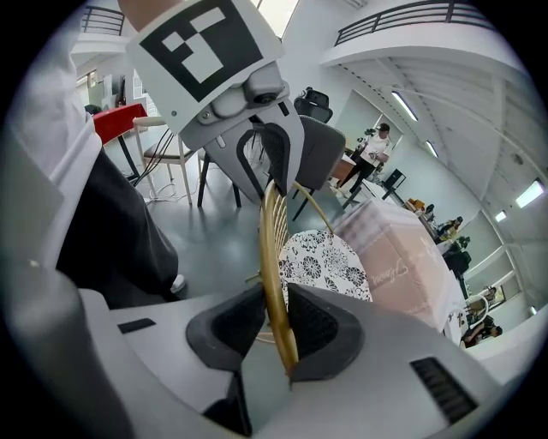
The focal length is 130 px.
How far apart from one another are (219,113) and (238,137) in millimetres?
29

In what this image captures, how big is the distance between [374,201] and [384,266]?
28.6cm

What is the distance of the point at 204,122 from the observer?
0.079 meters

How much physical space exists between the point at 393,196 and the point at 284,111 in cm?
614.4

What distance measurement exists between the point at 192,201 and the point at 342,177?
7.408 feet

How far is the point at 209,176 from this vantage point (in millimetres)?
1245

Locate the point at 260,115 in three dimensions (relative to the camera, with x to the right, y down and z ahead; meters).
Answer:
(-0.014, -0.095, 0.099)

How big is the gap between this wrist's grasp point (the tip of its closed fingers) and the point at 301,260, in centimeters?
31.1

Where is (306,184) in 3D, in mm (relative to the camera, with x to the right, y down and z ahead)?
(206, -234, 833)

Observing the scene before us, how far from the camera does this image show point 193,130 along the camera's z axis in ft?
0.273

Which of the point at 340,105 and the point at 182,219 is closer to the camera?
the point at 182,219

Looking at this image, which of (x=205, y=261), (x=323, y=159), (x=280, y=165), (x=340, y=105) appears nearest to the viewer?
(x=280, y=165)

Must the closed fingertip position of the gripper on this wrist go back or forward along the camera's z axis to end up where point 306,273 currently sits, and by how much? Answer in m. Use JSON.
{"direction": "forward", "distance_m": 0.271}

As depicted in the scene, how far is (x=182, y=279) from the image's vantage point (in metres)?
0.609

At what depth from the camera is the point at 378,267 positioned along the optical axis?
0.430m

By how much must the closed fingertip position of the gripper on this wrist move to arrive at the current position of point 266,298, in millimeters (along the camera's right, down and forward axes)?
(-1, 13, -8)

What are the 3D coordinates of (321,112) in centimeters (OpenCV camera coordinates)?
(55.4, -130.7, 126.4)

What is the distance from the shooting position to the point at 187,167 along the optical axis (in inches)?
48.58

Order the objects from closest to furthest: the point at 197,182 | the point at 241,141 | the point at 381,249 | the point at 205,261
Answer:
the point at 241,141 < the point at 381,249 < the point at 205,261 < the point at 197,182

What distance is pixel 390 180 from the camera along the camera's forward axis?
4.313 metres

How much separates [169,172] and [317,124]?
4.330 ft

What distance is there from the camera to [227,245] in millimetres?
845

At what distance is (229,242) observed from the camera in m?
0.865

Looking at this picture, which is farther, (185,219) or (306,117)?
(185,219)

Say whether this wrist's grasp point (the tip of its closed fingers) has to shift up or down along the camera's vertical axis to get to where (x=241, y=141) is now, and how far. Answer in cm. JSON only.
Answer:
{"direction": "up", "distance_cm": 12.6}

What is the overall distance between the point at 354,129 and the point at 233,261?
200.61 inches
